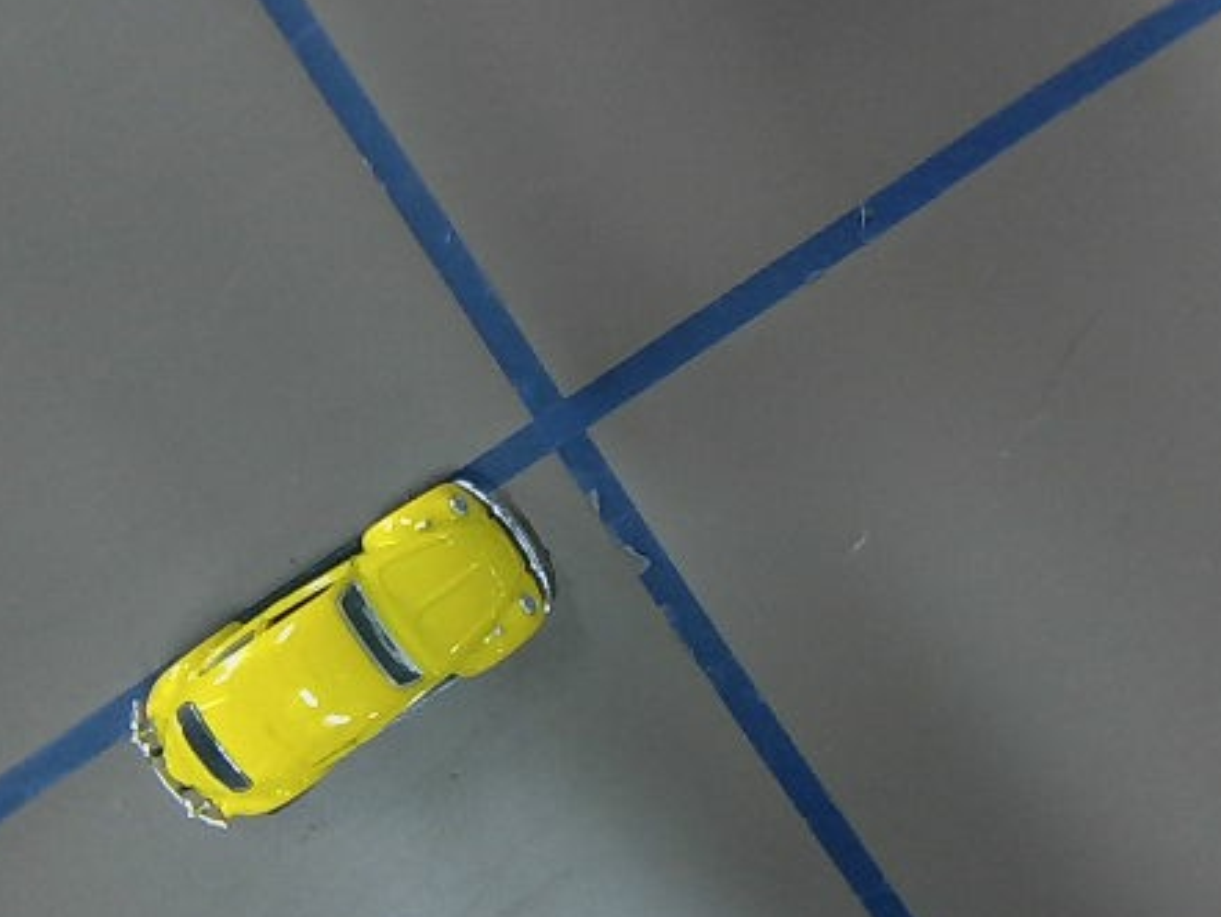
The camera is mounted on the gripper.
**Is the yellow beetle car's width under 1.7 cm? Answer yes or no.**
No.

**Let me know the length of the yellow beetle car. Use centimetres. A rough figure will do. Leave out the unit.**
12

